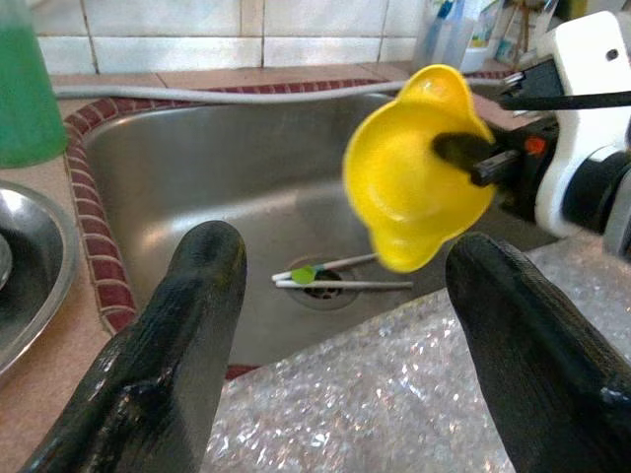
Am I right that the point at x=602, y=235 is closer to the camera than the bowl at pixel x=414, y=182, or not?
Yep.

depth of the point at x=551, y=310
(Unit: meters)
0.068 meters.

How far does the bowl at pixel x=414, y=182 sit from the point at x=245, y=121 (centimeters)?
23.2 centimeters.

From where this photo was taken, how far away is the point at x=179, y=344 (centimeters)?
6.1 centimeters.

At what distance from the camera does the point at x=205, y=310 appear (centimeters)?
6.9 centimeters.

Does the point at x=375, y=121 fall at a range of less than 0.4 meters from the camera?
Yep.

